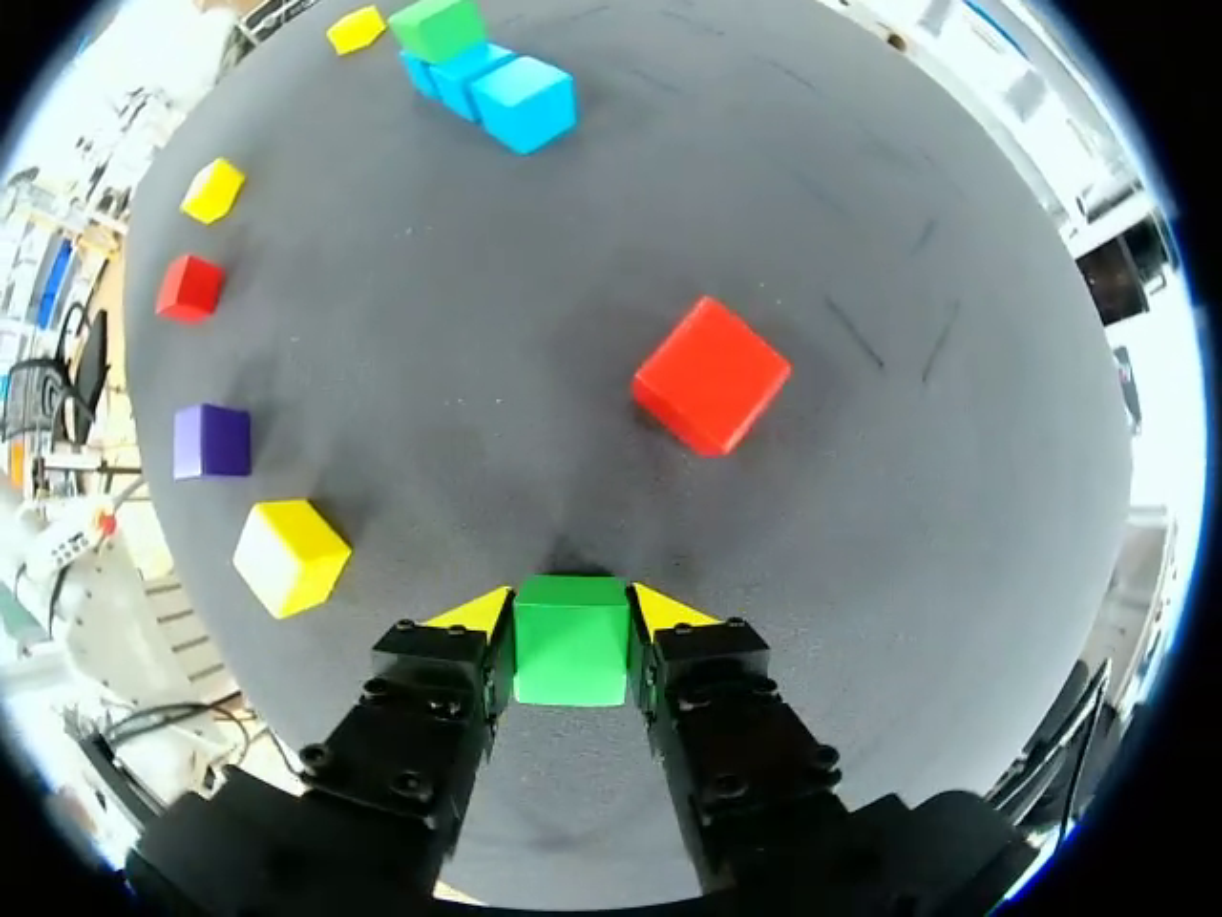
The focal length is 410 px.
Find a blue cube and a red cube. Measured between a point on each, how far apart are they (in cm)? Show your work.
Blue cube: pixel (516, 104), depth ≈ 10.7 cm
Red cube: pixel (715, 373), depth ≈ 9.5 cm
Gap in the image plane ≈ 12.1 cm
Depth gap = 10.7 - 9.5 = 1.2 cm
Straight-line distance = √(gap in the image plane² + depth gap²) = √(12.1² + 1.2²) = 12.2 cm
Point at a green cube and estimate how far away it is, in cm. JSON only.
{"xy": [569, 619], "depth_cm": 9.2}
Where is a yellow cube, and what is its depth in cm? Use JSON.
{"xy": [291, 554], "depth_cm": 10.1}
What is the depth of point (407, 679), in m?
0.063
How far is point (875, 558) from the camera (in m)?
0.117
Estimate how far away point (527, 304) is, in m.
0.131
